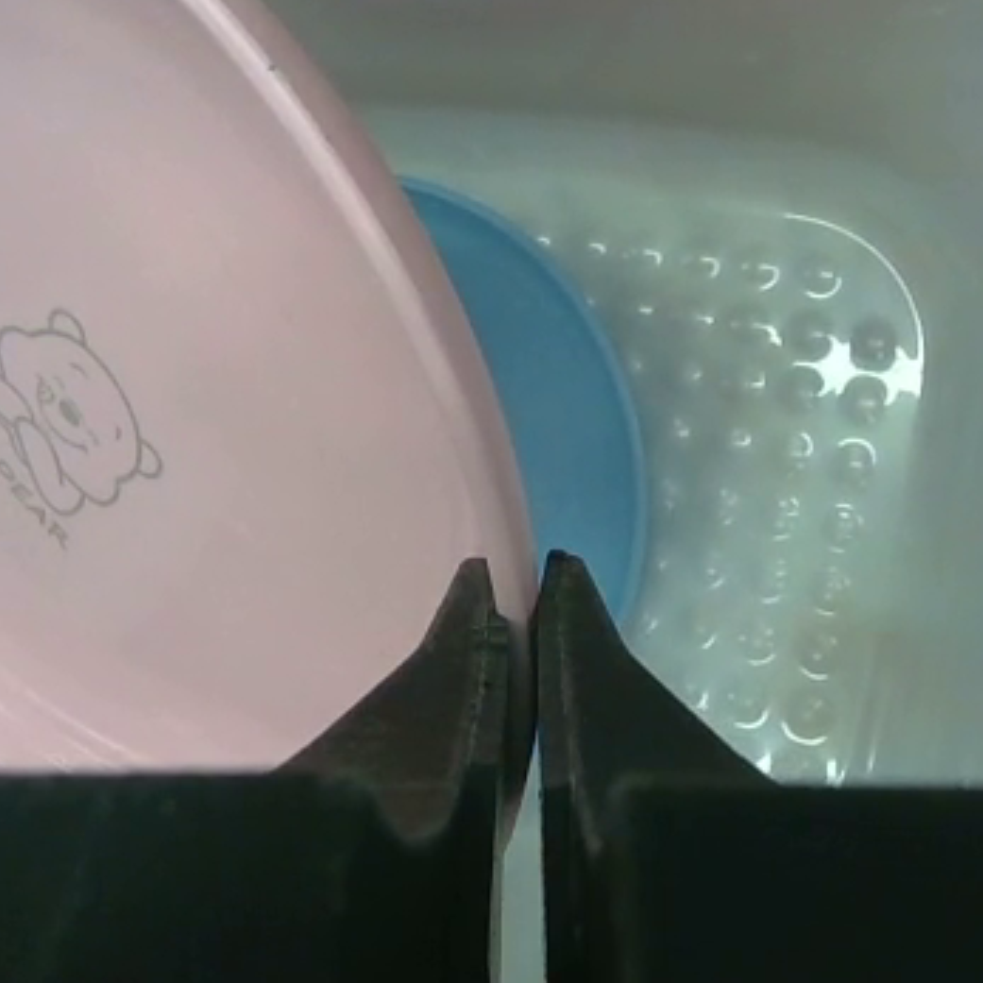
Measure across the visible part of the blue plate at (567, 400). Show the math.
Actual span ≈ 12.2 cm
Edges: (488, 212), (633, 605)
Span in the image = √((633 − 488)² + (605 − 212)²) = 419 px
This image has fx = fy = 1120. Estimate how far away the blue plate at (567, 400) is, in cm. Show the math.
Distance = focal length × actual span ÷ span in the image = 1120 × 12.2 ÷ 419 = 32.6 cm
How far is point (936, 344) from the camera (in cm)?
30.4
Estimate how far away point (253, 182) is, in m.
0.134
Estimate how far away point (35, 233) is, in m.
0.163
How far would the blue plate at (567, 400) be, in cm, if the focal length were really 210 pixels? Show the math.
Distance = focal length × actual span ÷ span in the image = 210 × 12.2 ÷ 419 = 6.1 cm
